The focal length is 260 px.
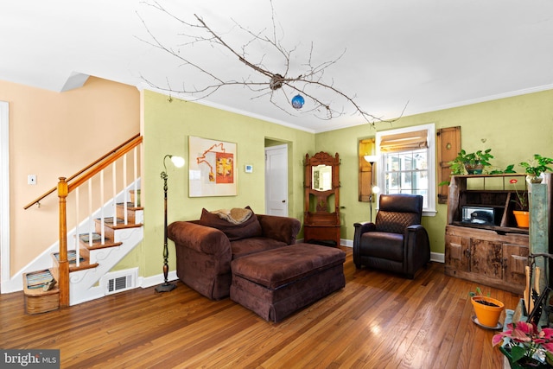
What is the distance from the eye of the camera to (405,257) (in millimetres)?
3234

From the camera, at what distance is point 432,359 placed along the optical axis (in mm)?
1753

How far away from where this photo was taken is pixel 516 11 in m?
1.81

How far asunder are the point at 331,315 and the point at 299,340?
0.49 meters

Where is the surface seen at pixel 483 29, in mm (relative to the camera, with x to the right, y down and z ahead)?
(1626, -1215, 2021)

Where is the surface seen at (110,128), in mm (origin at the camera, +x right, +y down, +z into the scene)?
(-2414, -815, 3732)

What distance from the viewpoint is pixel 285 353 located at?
6.02 feet

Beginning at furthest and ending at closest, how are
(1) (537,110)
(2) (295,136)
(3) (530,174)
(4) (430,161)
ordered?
(2) (295,136) > (4) (430,161) > (1) (537,110) > (3) (530,174)

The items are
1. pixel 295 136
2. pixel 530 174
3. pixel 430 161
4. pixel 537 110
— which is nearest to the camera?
pixel 530 174

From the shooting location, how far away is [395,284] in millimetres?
3102

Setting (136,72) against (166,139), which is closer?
(136,72)

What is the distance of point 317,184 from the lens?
5.12 metres

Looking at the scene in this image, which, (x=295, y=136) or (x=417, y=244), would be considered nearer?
(x=417, y=244)

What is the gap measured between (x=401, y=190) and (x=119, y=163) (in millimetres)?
4526

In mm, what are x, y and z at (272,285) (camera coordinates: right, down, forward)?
(-33, 868, 2209)

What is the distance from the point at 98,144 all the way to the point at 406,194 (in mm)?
4559

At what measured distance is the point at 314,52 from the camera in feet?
7.64

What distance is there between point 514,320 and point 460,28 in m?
2.34

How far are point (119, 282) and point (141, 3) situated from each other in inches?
109

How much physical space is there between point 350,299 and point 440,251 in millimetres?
2183

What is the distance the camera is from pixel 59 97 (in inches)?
129

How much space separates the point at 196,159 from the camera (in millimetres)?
3521

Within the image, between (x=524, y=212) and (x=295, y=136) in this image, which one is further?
(x=295, y=136)
